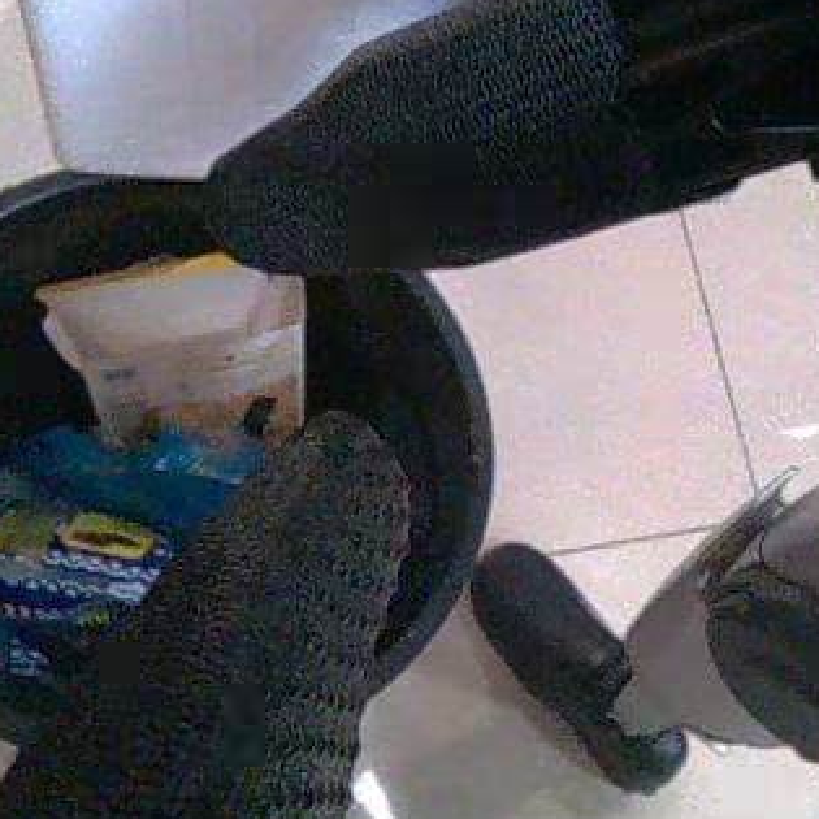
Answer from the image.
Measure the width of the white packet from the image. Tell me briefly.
Best guess: 10.8 cm.
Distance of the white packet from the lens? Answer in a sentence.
Its depth is about 50.5 cm.
